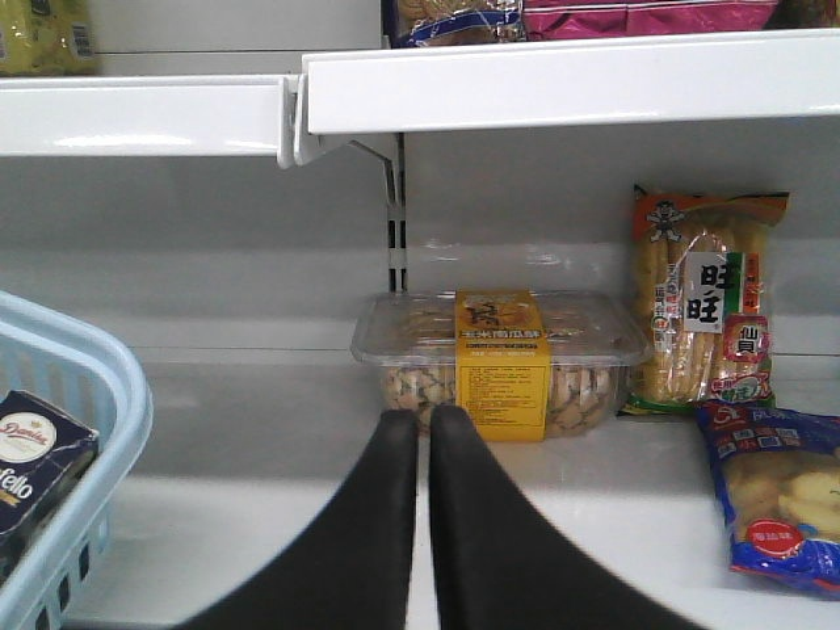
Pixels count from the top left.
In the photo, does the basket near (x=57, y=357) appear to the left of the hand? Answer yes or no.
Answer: Yes
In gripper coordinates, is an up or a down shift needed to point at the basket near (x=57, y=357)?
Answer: Down
